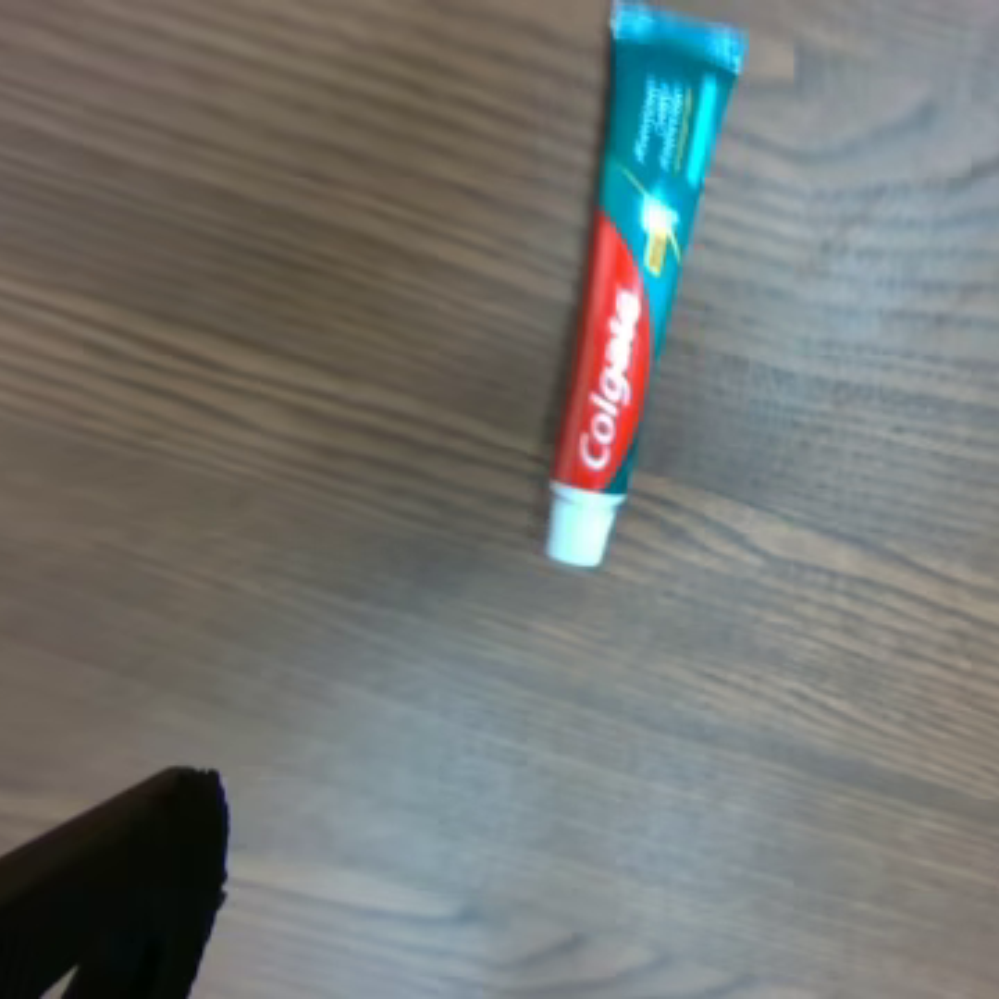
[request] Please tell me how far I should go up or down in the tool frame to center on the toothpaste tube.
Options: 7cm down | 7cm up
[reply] 7cm up
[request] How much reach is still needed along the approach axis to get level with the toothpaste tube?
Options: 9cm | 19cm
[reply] 19cm
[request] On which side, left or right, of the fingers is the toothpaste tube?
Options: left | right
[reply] right
